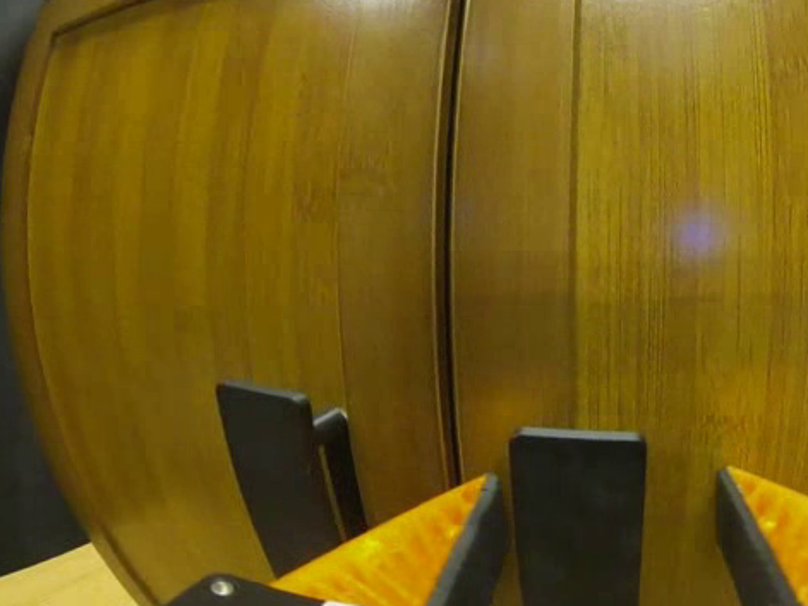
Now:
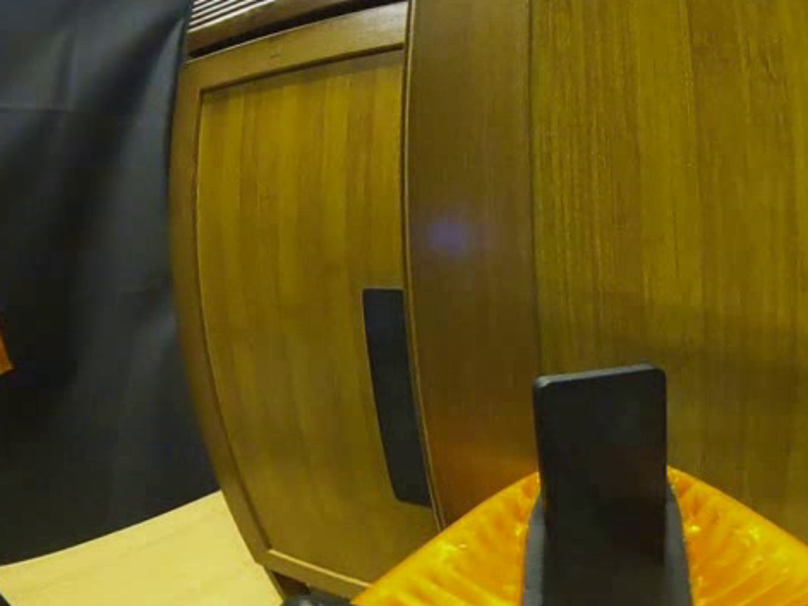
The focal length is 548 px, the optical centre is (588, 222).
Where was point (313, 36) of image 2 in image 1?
out of view
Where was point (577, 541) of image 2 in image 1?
on the gripper
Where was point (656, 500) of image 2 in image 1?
on the gripper
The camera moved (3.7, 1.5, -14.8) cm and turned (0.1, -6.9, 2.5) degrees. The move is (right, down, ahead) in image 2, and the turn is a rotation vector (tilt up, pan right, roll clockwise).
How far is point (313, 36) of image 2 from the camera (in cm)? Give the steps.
Same point in image 1: out of view, so can't triangulate
Estimated depth ≈ 33.1 cm
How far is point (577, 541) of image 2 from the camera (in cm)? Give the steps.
Same point in image 1: it moves with the camera, so can't triangulate
Estimated depth ≈ 10.5 cm
